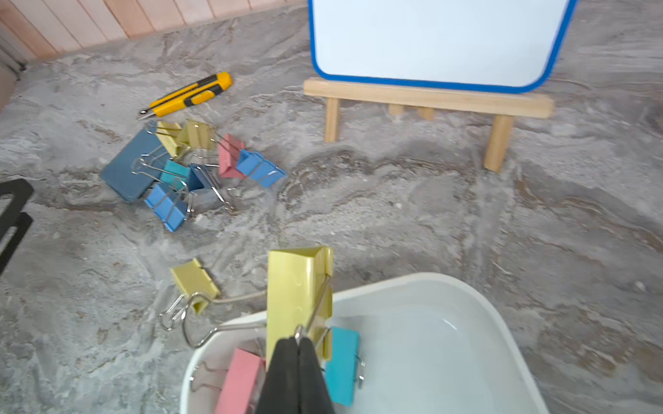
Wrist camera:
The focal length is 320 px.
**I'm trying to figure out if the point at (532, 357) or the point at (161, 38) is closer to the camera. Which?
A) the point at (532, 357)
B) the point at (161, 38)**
A

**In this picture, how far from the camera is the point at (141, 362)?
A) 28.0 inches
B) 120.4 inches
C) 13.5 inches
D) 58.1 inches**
C

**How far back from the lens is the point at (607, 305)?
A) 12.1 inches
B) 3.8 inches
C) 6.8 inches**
A

